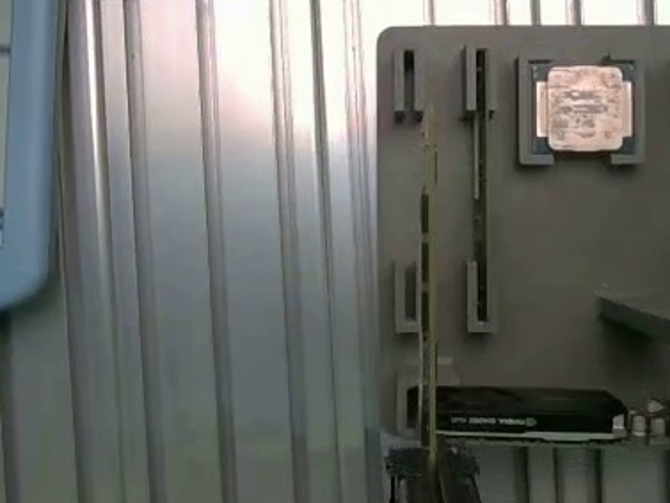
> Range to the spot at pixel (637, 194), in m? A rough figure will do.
Around 0.35 meters.
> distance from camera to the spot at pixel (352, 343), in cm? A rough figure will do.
Close to 38 centimeters.
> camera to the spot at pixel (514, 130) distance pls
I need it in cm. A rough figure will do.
The spot at pixel (514, 130) sits about 36 centimeters away.
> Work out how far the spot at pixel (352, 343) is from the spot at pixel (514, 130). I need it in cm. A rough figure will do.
Looks like 14 centimeters.
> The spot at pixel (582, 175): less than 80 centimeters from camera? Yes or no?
yes
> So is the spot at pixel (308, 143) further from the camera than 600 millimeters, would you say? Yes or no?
no
